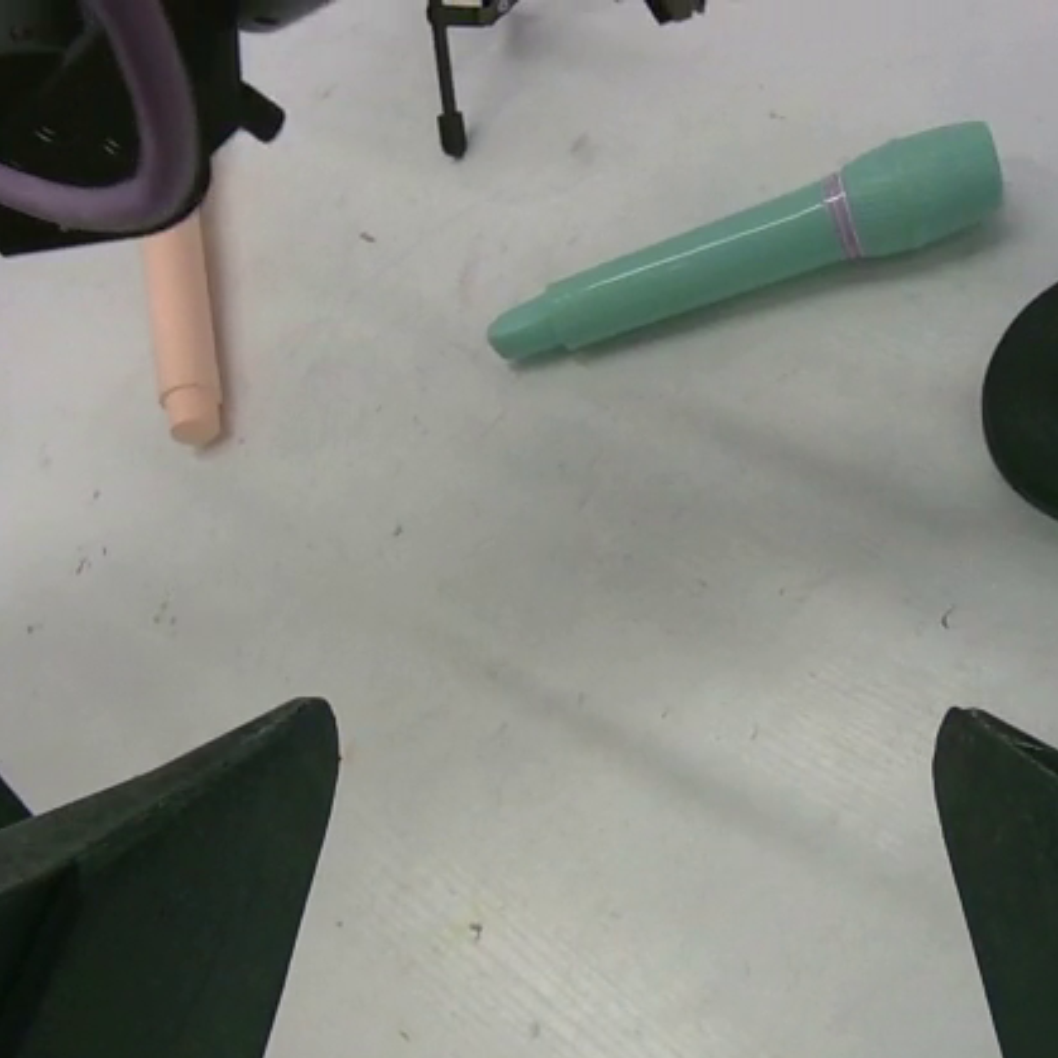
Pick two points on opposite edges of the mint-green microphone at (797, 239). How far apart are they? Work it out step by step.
Physical span ≈ 22.9 cm
Edges: (512, 360), (996, 156)
Apparent span = √((996 - 512)² + (360 - 156)²) = 525 px
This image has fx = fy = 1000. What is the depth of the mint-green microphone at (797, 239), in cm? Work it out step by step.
Depth = focal length · physical span / apparent span = 1000 · 22.9 / 525 = 43.6 cm
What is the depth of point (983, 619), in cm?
37.6
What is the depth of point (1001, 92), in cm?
44.6
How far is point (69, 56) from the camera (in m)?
0.211
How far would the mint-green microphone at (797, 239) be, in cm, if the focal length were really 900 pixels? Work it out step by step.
Depth = focal length · physical span / apparent span = 900 · 22.9 / 525 = 39.3 cm
